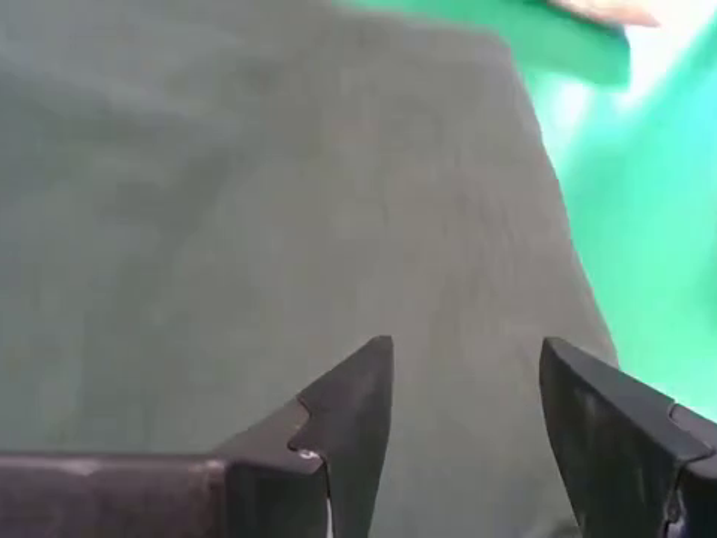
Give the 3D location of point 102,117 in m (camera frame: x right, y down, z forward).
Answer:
(-0.120, -0.071, 0.240)

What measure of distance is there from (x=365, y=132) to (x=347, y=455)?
0.219 m

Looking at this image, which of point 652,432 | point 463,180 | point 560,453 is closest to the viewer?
point 652,432

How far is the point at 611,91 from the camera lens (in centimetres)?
33.8

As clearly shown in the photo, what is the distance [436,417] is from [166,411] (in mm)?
104

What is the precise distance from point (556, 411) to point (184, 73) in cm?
25.1

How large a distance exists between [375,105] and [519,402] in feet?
0.581

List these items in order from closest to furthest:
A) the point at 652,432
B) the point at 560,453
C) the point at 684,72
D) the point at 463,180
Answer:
1. the point at 652,432
2. the point at 560,453
3. the point at 463,180
4. the point at 684,72

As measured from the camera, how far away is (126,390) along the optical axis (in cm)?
18.6

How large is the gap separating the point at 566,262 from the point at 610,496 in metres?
0.203

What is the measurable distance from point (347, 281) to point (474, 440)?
8.7 cm

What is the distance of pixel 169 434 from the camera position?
18.2 centimetres

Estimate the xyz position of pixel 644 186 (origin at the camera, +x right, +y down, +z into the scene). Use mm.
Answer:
(186, -54, 297)

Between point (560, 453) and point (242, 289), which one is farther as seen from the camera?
point (242, 289)

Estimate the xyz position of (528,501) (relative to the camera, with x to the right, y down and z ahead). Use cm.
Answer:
(6.8, 9.3, 18.6)

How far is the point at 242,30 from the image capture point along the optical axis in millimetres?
290

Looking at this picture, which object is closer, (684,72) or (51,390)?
(51,390)

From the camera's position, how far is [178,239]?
21.5 centimetres

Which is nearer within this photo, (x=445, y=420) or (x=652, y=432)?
(x=652, y=432)

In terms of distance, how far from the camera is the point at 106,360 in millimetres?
189

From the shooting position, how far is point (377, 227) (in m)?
0.235

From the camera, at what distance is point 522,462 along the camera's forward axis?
0.193 metres

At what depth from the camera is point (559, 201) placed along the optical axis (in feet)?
0.893
